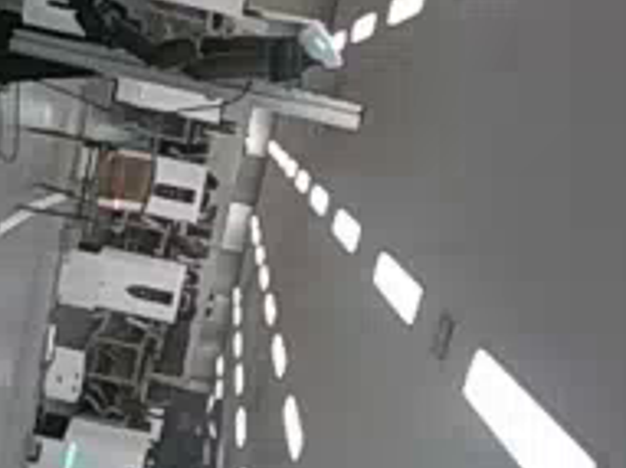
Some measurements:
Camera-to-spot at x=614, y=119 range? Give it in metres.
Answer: I'd estimate 3.18 metres.
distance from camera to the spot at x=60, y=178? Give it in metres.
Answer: Roughly 5.07 metres.
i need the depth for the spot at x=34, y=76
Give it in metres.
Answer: It's 2.28 metres away.
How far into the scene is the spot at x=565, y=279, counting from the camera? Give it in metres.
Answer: Its depth is about 3.23 metres.
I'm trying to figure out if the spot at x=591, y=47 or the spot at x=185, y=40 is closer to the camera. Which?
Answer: The spot at x=185, y=40 is in front.
